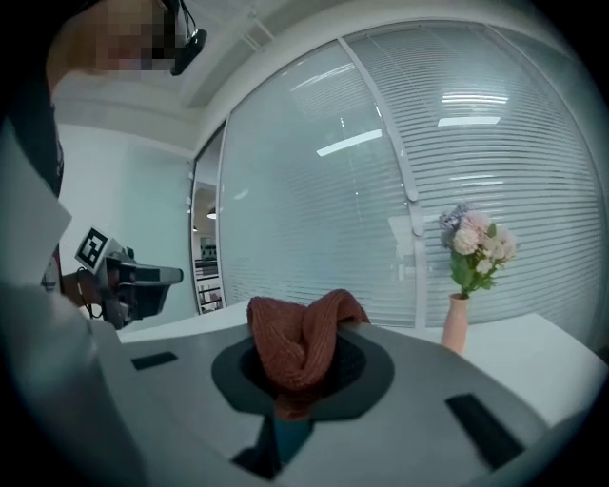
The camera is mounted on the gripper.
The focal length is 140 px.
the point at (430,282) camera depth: 0.321 m.
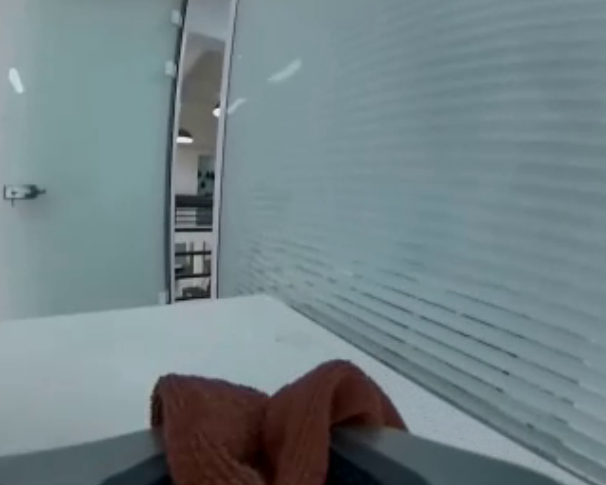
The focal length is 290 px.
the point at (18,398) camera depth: 0.194 m.
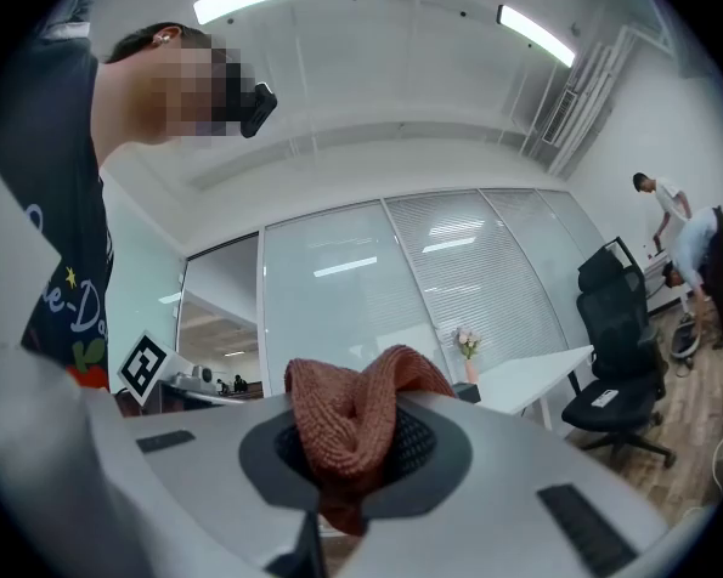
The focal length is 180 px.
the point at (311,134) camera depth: 1.865 m.
